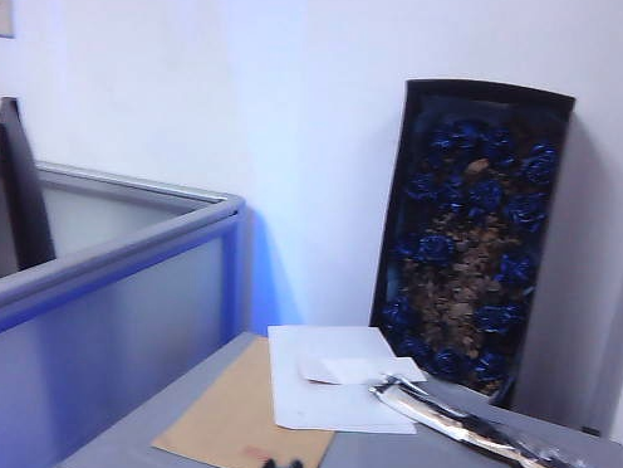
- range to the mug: Can't see any mug
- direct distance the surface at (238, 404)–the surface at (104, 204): 651 mm
